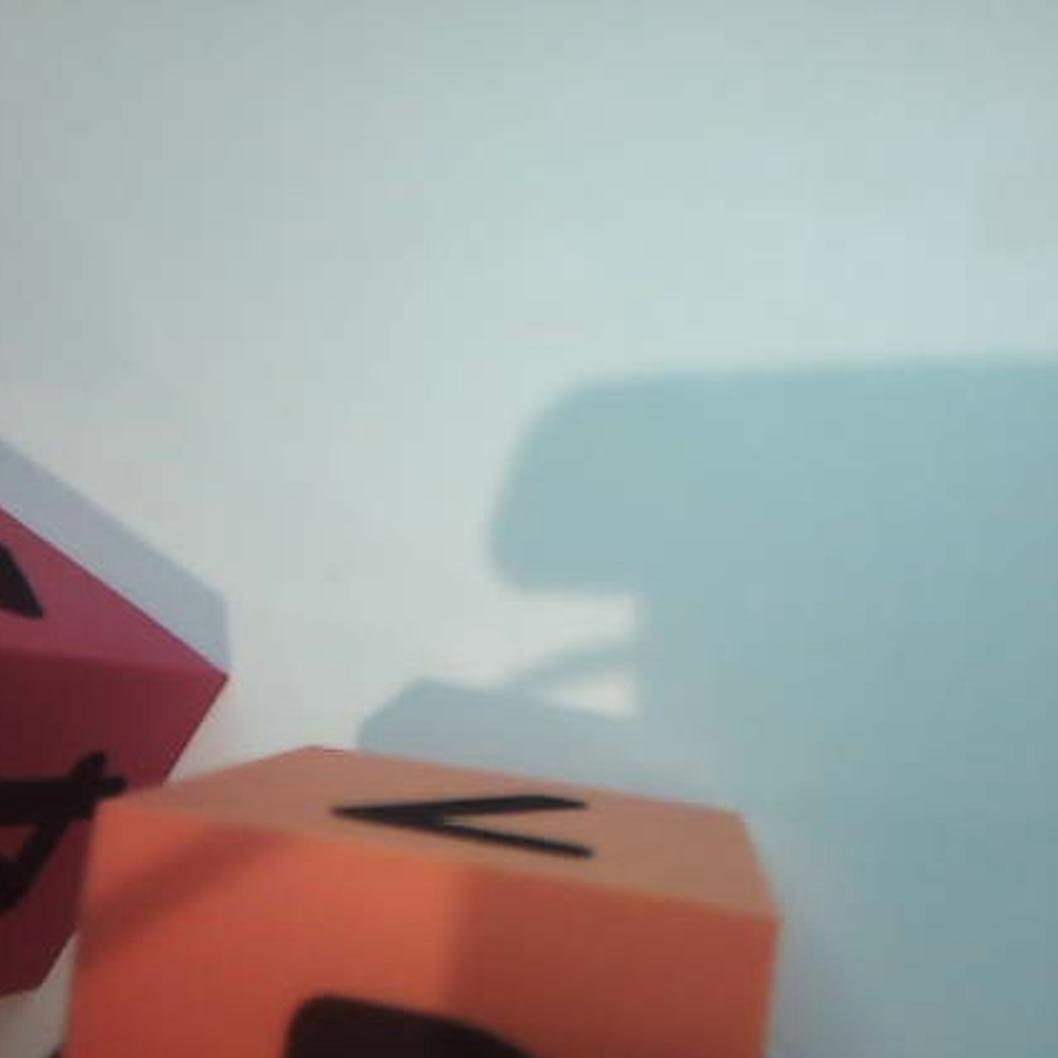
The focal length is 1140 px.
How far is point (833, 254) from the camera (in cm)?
13.9
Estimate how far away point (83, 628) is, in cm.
13.9
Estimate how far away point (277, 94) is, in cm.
16.7
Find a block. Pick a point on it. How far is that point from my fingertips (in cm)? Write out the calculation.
Where the fingertips would meet: pixel (411, 1041), depth ≈ 9.6 cm
Block: pixel (389, 979), depth ≈ 8.1 cm
Forward = object depth - fingertip depth = 8.1 - 9.6 = -1.5 cm
Right of the fingertips ≈ 0.0 cm
Down from the fingertips ≈ -1.0 cm
Distance = sqrt(forward^2 + right^2 + down^2) = sqrt((-1.5)^2 + 0.0^2 + (-1.0)^2) = 1.8 cm
